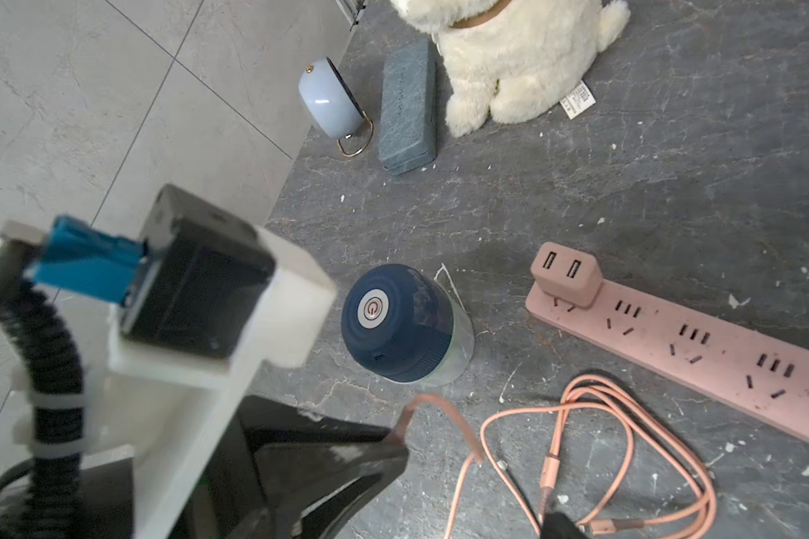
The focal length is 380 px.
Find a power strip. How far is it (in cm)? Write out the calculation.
Position in the image: (772, 386)
Opposite edges: (730, 405), (759, 333)
Apparent size = √((759 − 730)² + (405 − 333)²) = 78 px
Physical size ≈ 4.6 cm
Depth = focal length × physical size ÷ apparent size = 380 × 4.6 ÷ 78 = 22.4 cm
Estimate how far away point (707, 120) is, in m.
0.31
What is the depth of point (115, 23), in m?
0.47
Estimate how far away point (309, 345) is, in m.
0.11
